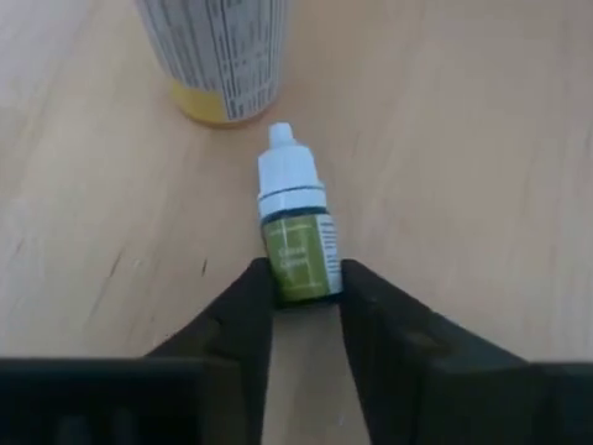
<question>Determine whether the tiny green food coloring bottle at <298, 235> or point <454, 192> is closer to the camera. Return JSON.</question>
<answer>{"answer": "tiny green food coloring bottle at <298, 235>"}</answer>
<question>Determine whether point <200, 340> or point <166, 134> is closer to the camera. Return JSON.</question>
<answer>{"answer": "point <200, 340>"}</answer>
<question>From the viewpoint of this shot, is point <493, 173> under 3 inches away? Return JSON.</question>
<answer>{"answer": false}</answer>
<question>How far into the scene is point <541, 318>, counting from the camera in inches? A rough figure will do. Return JSON.</question>
<answer>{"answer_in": 4}</answer>
<question>Depth estimate for point <450, 299>, please. Use inches. A rough figure will do. Return JSON.</question>
<answer>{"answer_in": 4}</answer>
<question>How far is point <168, 233> from where the picture was taken in inches? A rough figure will do. Return JSON.</question>
<answer>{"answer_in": 4}</answer>
<question>What is the direct line distance between the tiny green food coloring bottle at <298, 235> and point <454, 192> in inches? A rough figure will do. Return JSON.</question>
<answer>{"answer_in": 2}</answer>
<question>Not the pixel distance, the real one: how far is point <168, 233> from point <200, 340> in inches? A rough figure will do. Return JSON.</question>
<answer>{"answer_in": 2}</answer>
